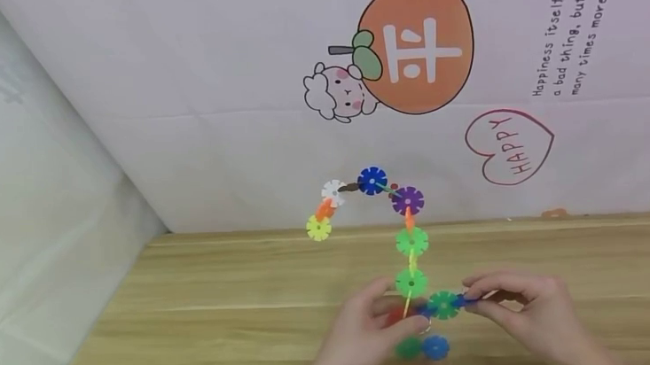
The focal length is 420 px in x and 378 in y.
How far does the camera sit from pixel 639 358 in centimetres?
41.0

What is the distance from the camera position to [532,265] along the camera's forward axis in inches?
21.02

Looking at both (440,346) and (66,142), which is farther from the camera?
(66,142)

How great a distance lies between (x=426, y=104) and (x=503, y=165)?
0.149 meters

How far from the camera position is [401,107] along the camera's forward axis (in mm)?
504

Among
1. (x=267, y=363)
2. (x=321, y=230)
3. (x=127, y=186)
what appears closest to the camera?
(x=321, y=230)

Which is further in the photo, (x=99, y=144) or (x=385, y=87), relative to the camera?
(x=99, y=144)

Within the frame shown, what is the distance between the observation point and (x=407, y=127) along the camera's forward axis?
20.70 inches

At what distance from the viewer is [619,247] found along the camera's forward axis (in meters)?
0.522

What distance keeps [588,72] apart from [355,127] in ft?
0.901

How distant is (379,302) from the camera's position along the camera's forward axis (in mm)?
410

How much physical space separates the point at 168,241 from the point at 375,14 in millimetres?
499

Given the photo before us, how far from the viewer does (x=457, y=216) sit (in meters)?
0.626

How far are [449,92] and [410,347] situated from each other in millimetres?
337

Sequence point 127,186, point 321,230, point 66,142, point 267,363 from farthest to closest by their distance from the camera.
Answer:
point 127,186 > point 66,142 > point 267,363 > point 321,230

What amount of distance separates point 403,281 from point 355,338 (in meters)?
0.077

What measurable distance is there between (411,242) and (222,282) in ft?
1.094

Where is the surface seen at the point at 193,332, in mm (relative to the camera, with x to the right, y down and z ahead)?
(-170, 219, 571)

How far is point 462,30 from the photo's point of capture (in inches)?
16.88

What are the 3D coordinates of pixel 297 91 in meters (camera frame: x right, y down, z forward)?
(-0.031, -0.117, 0.512)

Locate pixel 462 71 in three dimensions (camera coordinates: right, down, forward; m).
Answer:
(0.151, -0.137, 0.460)

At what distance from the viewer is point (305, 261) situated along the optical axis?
0.616m
